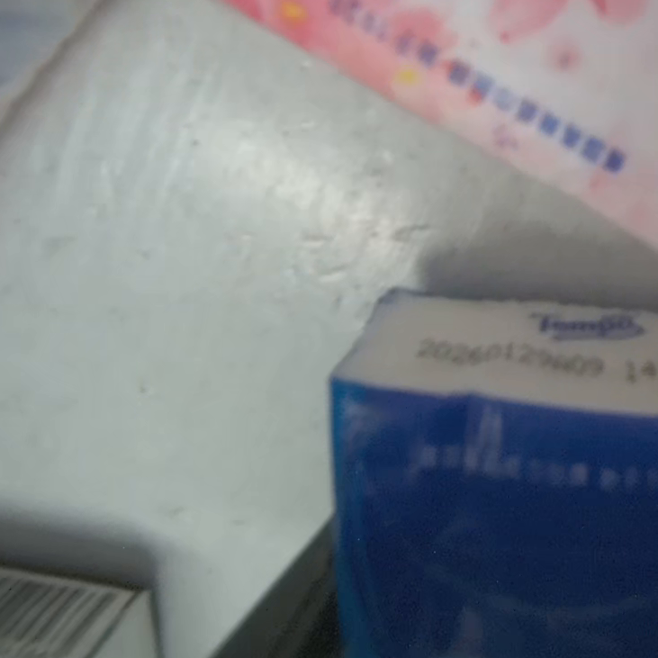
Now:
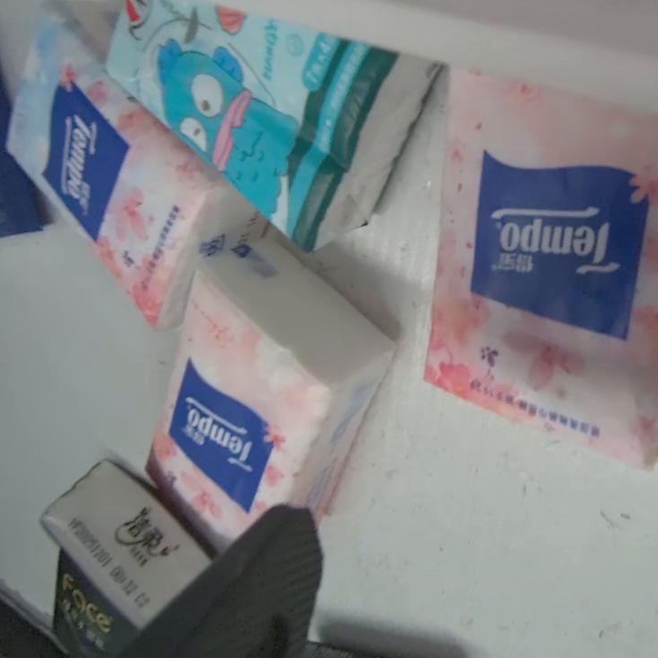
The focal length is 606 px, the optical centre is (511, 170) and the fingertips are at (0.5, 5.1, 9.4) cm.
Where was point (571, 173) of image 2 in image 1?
out of view
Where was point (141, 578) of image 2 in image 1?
out of view
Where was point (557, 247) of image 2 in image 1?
out of view
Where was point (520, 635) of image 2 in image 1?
[268, 532]
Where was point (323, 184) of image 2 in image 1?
out of view
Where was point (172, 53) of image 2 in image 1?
out of view
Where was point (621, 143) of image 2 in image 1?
out of view
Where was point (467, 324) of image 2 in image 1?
out of view
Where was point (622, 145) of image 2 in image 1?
out of view
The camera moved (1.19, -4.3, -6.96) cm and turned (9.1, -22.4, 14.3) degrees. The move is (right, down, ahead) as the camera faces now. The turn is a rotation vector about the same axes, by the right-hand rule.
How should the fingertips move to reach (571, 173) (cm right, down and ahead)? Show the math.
Match in image 1: out of view, so can't triangulate
Depth ≈ 10.4 cm
Right of the camera = (x - centre x) * depth / focal length = (571 - 511) * 10.4 / 606 = 1.0 cm
Down from the camera = (y - centre y) * depth / focal length = (173 - 170) * 10.4 / 606 = 0.1 cm
From the fingertips = (right, down, depth) - fingertips = (1.0, 0.1, 10.4) - (0.5, 5.1, 9.4) = (0.5, -5.0, 1.0) cm
Would the fingertips close on that exact spot? no
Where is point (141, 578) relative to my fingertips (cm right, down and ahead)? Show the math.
Match in image 1: out of view, so can't triangulate
Depth ≈ 15.5 cm
Right of the camera ≈ -9.6 cm
Down from the camera ≈ 9.8 cm
From the fingertips = (right, down, depth) - fingertips = (-9.6, 9.8, 15.5) - (0.5, 5.1, 9.4) = (-10.1, 4.7, 6.1) cm
Would the fingertips close on that exact spot? no
